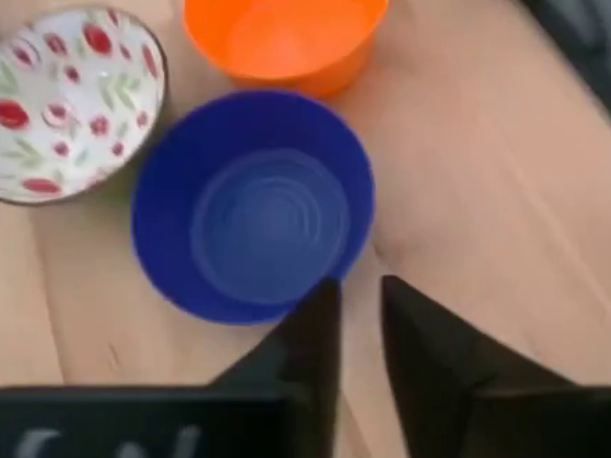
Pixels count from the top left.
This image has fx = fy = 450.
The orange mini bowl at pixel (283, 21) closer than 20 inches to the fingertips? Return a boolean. true
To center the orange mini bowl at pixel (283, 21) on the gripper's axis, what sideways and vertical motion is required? 1.5 inches to the left and 3.1 inches up
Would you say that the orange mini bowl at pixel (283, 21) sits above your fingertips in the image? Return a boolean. true
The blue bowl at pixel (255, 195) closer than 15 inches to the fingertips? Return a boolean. true
